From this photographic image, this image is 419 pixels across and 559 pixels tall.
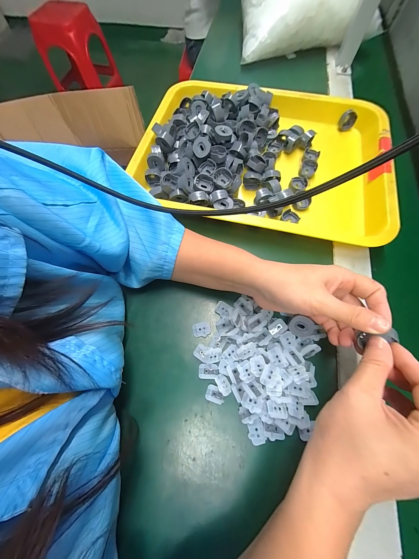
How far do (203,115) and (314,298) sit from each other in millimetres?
345

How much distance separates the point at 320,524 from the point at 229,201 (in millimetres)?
314

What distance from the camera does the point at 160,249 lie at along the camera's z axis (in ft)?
0.740

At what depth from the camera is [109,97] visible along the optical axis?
0.789 m

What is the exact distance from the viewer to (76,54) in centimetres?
142.5

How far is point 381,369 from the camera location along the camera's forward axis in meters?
0.157

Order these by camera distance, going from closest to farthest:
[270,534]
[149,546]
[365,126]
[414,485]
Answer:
[414,485] → [270,534] → [149,546] → [365,126]

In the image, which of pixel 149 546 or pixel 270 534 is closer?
pixel 270 534

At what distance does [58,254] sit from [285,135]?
37.7cm

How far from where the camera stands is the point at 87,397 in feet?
0.532

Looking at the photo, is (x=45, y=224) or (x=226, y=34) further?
(x=226, y=34)

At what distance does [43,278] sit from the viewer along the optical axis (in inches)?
6.34

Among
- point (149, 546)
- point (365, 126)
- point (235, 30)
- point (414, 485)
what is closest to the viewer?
point (414, 485)

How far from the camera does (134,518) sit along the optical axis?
0.197m

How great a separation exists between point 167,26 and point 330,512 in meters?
3.027

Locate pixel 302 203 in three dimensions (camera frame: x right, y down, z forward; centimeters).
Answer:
(13.7, -11.1, 30.6)

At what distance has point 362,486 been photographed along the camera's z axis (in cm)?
13.1

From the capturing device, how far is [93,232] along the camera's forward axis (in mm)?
202

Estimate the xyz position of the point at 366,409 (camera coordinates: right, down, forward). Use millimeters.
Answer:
(106, 87, 140)

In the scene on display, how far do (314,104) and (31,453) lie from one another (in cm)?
56.9

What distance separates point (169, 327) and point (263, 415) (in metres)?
0.139

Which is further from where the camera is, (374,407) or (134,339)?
(134,339)

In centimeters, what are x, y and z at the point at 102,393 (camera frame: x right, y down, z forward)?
(-8.8, 9.3, 17.0)
